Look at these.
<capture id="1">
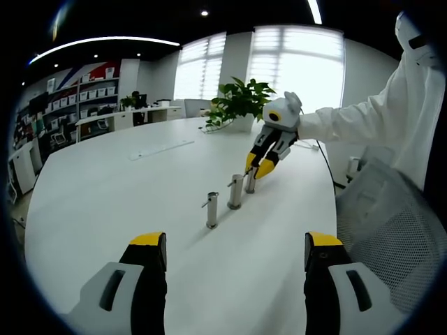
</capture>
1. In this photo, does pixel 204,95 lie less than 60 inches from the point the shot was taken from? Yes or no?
No.
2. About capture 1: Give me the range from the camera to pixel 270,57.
79.6 inches.
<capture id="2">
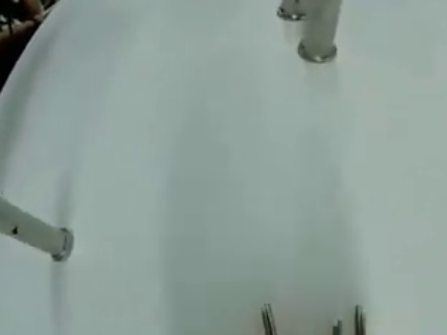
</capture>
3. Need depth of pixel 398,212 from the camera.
4.9 inches.
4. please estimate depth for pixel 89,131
7.5 inches.
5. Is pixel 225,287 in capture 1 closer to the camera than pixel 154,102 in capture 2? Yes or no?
Yes.
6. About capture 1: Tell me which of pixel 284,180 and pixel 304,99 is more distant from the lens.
Pixel 304,99.
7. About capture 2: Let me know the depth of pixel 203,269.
5.2 inches.
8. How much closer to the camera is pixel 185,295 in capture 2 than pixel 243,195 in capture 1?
7.5 inches.
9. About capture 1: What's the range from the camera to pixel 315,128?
12.2 inches.
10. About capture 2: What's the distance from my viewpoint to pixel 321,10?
6.0 inches.
